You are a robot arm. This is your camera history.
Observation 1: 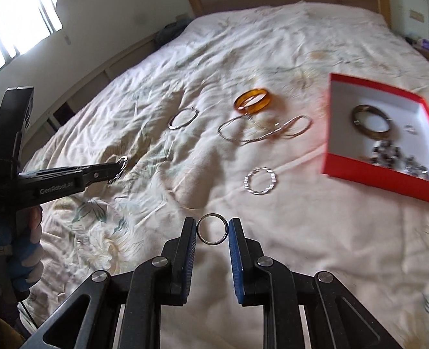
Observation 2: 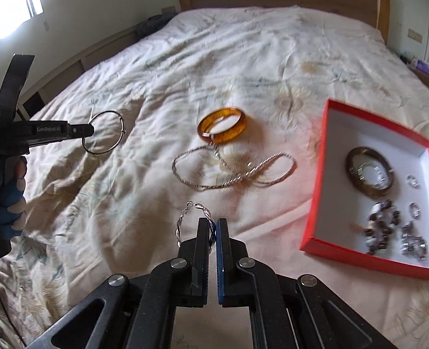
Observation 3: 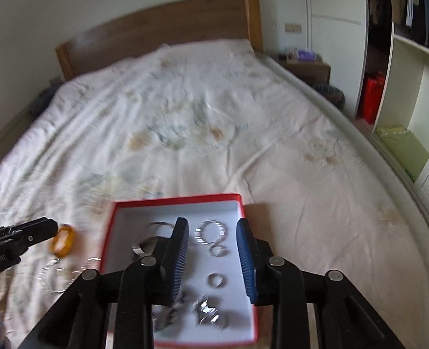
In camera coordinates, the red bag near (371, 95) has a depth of 96 cm.
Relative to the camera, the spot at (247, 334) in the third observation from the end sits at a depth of 14 cm.
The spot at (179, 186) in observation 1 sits 28 cm from the camera.
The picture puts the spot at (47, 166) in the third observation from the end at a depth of 49 cm.
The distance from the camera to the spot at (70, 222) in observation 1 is 27 cm.
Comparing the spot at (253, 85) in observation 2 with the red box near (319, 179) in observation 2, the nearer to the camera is the red box near (319, 179) in observation 2.
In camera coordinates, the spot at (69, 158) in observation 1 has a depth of 44 cm.
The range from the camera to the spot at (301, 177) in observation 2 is 22 cm.
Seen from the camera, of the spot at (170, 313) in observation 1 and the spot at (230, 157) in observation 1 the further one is the spot at (230, 157) in observation 1.
